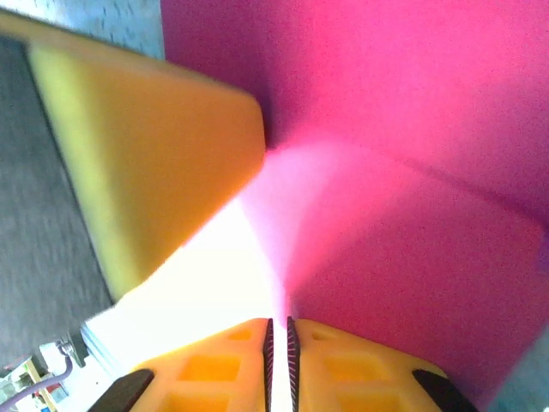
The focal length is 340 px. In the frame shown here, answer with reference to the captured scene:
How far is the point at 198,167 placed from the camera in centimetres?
5.4

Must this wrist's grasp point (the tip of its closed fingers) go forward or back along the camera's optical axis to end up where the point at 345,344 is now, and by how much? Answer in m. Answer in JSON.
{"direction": "back", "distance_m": 0.021}

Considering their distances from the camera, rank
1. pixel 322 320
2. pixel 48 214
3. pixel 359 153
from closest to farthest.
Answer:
pixel 48 214
pixel 359 153
pixel 322 320

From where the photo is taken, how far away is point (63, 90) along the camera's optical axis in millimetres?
37

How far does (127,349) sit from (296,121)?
0.229 meters

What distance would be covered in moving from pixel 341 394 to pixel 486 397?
3.0 centimetres

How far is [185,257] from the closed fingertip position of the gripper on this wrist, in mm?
48

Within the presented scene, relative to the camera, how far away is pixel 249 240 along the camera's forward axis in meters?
0.094

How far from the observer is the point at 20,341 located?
0.149 feet

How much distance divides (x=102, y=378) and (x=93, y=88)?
0.383 m

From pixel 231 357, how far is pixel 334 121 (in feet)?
0.169

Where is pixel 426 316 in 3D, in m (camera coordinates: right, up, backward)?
(0.029, -0.021, -0.065)

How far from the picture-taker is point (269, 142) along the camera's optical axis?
75mm

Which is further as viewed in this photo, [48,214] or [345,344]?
[345,344]

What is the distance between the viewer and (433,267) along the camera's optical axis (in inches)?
2.38

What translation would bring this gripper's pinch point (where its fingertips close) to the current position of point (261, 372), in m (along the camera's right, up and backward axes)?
(-0.004, 0.004, 0.030)

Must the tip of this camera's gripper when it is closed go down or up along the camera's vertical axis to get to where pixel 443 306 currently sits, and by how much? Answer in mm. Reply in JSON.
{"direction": "up", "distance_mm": 17}

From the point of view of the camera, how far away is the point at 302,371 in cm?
6.3

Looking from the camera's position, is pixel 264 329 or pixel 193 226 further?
pixel 264 329

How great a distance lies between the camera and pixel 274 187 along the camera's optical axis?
79 mm

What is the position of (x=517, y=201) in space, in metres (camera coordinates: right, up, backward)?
(0.035, 0.001, -0.048)

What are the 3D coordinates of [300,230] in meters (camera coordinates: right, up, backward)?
(0.006, -0.005, -0.079)

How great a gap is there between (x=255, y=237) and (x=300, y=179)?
0.025m

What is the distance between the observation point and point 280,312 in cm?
9.6

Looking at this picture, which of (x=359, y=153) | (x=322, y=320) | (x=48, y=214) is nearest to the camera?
(x=48, y=214)
